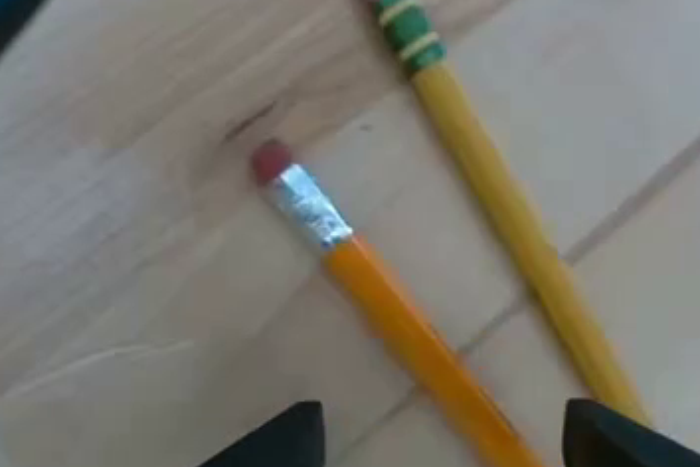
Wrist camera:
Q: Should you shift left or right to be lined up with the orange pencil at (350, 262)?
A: left
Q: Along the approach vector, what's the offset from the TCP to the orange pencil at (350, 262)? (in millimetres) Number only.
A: 8
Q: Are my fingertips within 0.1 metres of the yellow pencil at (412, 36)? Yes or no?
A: Yes.
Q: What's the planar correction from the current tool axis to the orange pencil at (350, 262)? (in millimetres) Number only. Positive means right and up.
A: (-16, 28)
